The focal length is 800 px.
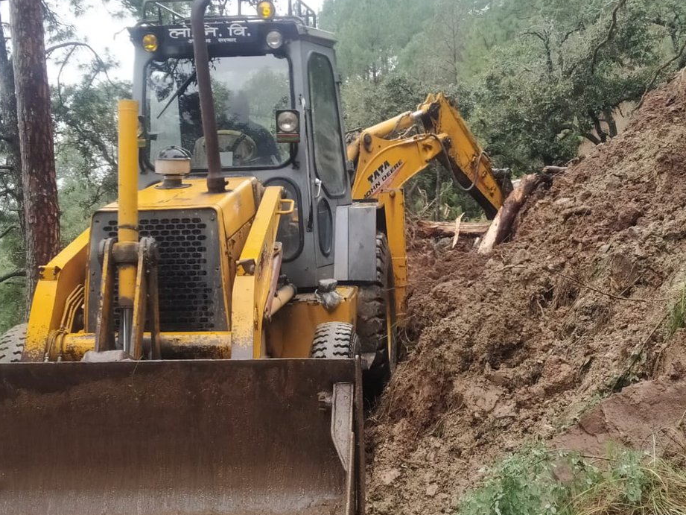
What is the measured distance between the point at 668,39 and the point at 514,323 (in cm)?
1308

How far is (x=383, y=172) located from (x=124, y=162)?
3.97 metres

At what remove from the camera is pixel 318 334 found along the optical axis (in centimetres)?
515

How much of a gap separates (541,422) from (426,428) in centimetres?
114

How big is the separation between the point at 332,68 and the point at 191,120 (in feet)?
4.18

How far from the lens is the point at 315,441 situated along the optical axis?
387 cm

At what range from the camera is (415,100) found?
69.8ft

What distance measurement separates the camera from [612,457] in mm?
3160

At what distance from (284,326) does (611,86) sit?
35.1 ft

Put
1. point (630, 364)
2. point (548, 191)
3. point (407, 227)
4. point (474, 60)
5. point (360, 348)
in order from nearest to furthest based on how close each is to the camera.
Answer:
point (630, 364) → point (360, 348) → point (548, 191) → point (407, 227) → point (474, 60)

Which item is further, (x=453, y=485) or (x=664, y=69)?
(x=664, y=69)

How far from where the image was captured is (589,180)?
270 inches

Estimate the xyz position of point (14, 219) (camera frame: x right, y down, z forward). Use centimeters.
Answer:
(-532, -61, 1322)

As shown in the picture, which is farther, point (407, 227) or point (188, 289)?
point (407, 227)

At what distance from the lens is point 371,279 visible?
616 centimetres

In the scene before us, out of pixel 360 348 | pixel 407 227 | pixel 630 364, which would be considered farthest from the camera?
pixel 407 227

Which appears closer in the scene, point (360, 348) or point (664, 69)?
point (360, 348)

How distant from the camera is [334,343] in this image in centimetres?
504

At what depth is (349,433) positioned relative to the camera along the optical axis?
3601mm

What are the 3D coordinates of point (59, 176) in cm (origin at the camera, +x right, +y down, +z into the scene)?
(-540, -154, 1552)

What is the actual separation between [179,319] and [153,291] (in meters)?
0.30

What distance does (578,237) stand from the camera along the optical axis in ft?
18.5

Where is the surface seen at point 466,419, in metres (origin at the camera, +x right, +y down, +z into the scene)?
(0.72, 0.95, 4.60)
